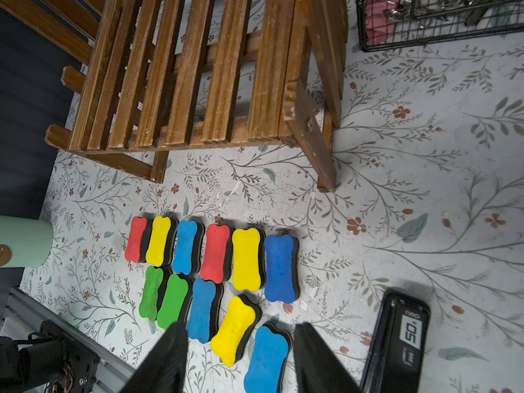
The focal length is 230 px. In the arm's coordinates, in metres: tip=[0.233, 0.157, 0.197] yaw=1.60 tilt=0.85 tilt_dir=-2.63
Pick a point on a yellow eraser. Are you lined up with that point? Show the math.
Yellow eraser: at (247, 238)
Spot straight below the gripper: (324, 295)
Gap right in the image ≈ -0.086 m
Gap up in the image ≈ 0.061 m
Image right, in the arm's axes = (cos(yaw), sin(yaw)) = (cos(1.60), sin(1.60)) = (-0.029, 1.000)
Image up, in the arm's axes = (-sin(yaw), cos(yaw)) = (-1.000, -0.029)
Move = gap right · image right + gap up · image up = -0.086 · (-0.029, 1.000) + 0.061 · (-1.000, -0.029) = (-0.059, -0.088) m
Goal = tip + move = (0.233, 0.157) + (-0.059, -0.088) = (0.174, 0.069) m
Distance to move = √((-0.059)² + (-0.088)²) = 0.106 m
Lined up (within 0.02 m)? 0.106 ≥ 0.02, so no
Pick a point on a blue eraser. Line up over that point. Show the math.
Blue eraser: at (263, 377)
Spot straight below the gripper: (324, 295)
Gap right in the image ≈ -0.068 m
Gap up in the image ≈ -0.081 m
Image right, in the arm's axes = (cos(yaw), sin(yaw)) = (cos(1.60), sin(1.60)) = (-0.029, 1.000)
Image up, in the arm's axes = (-sin(yaw), cos(yaw)) = (-1.000, -0.029)
Move = gap right · image right + gap up · image up = -0.068 · (-0.029, 1.000) + (-0.081) · (-1.000, -0.029) = (0.083, -0.066) m
Goal = tip + move = (0.233, 0.157) + (0.083, -0.066) = (0.316, 0.091) m
Distance to move = √(0.083² + (-0.066)²) = 0.106 m
Lined up already (within 0.02 m)? 0.106 ≥ 0.02, so no
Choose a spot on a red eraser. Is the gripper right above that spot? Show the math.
Red eraser: at (215, 268)
Spot straight below the gripper: (324, 295)
Gap right in the image ≈ -0.134 m
Gap up in the image ≈ 0.026 m
Image right, in the arm's axes = (cos(yaw), sin(yaw)) = (cos(1.60), sin(1.60)) = (-0.029, 1.000)
Image up, in the arm's axes = (-sin(yaw), cos(yaw)) = (-1.000, -0.029)
Move = gap right · image right + gap up · image up = -0.134 · (-0.029, 1.000) + 0.026 · (-1.000, -0.029) = (-0.022, -0.135) m
Goal = tip + move = (0.233, 0.157) + (-0.022, -0.135) = (0.211, 0.022) m
Distance to move = √((-0.022)² + (-0.135)²) = 0.137 m
Lined up (within 0.02 m)? 0.137 ≥ 0.02, so no
